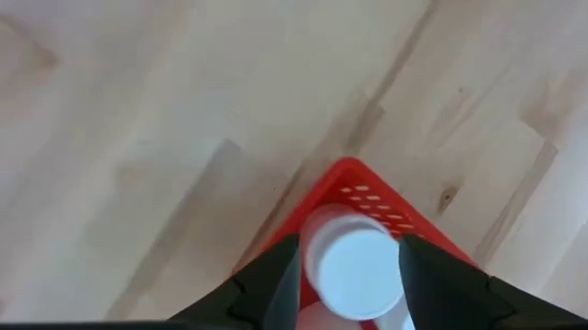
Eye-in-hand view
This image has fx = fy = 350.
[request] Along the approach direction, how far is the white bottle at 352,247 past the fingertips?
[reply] 0.036 meters
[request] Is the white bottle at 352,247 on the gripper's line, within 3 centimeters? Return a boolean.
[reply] True
